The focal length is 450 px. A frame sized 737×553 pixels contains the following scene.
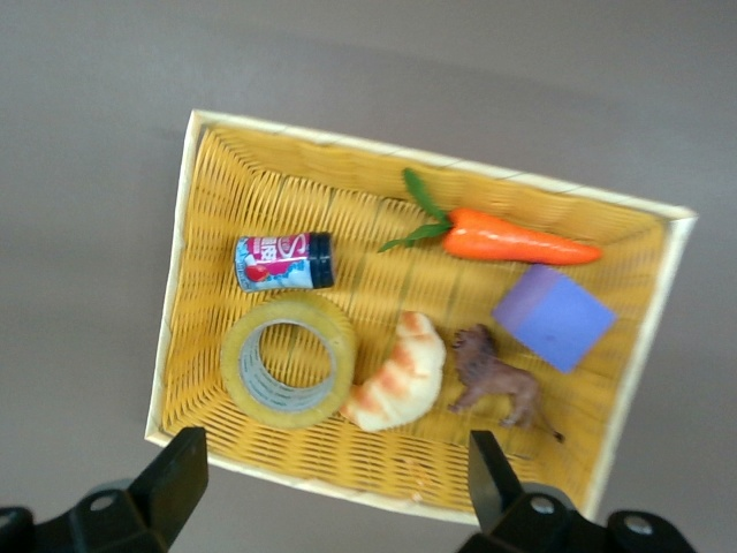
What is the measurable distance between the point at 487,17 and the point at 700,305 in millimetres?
324

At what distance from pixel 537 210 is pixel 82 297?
0.42 metres

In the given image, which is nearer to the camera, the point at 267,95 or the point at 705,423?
the point at 267,95

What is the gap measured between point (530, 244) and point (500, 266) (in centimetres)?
3.9

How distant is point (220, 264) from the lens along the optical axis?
1.305 feet

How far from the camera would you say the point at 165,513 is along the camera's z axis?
119mm

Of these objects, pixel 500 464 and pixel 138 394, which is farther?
pixel 138 394

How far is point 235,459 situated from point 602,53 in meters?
0.47

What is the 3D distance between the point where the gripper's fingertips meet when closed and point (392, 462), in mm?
270

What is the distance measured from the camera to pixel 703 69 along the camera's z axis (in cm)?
38.0

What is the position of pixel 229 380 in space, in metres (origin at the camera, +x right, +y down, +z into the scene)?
(-0.119, 0.086, 0.375)

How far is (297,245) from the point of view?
1.192 ft

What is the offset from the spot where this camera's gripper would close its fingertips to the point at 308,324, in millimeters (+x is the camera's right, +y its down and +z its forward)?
(-41, -22, 201)

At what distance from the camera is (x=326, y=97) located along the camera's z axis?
0.39 meters

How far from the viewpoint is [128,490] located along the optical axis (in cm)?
11.3

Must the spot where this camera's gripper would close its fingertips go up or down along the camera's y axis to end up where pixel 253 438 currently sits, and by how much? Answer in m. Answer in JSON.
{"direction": "down", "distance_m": 0.086}

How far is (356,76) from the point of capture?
38.7 centimetres

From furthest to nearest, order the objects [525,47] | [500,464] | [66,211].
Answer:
1. [66,211]
2. [525,47]
3. [500,464]

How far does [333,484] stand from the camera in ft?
1.26

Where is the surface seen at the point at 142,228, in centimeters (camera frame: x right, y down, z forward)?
(-21.3, -4.6, 41.1)

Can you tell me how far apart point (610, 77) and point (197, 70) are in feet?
1.18

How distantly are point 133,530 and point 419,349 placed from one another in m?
0.29

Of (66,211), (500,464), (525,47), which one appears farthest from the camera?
(66,211)

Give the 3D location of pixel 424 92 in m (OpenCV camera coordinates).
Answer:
(0.046, -0.162, 0.388)

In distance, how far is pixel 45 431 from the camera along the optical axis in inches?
17.42

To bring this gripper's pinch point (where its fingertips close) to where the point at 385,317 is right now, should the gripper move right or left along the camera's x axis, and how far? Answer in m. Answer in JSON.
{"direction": "right", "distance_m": 0.024}

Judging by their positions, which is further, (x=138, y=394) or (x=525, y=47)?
(x=138, y=394)
